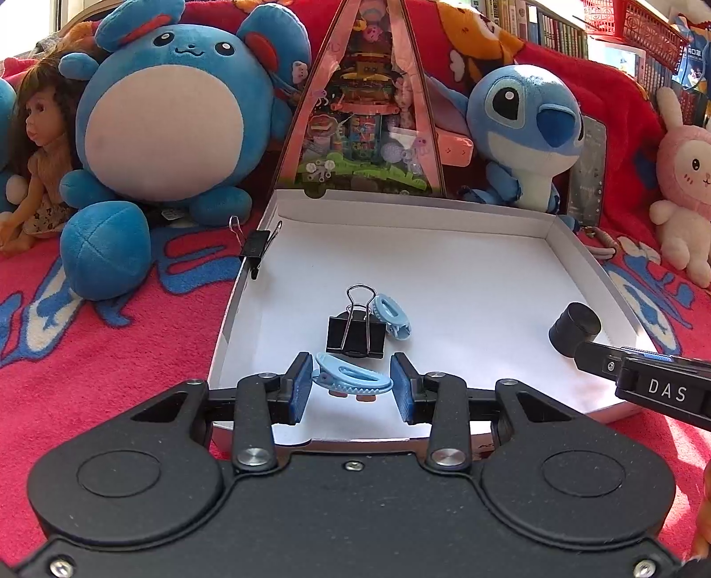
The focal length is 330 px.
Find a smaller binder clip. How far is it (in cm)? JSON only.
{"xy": [356, 334], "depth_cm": 18.8}
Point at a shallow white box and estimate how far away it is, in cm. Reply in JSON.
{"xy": [482, 279], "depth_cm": 26.6}
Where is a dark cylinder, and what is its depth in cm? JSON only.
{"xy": [576, 326], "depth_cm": 19.5}
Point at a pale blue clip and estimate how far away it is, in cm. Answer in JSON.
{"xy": [383, 307], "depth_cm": 21.8}
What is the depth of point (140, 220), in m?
0.216
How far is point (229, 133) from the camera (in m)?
0.250
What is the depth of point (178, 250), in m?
0.265
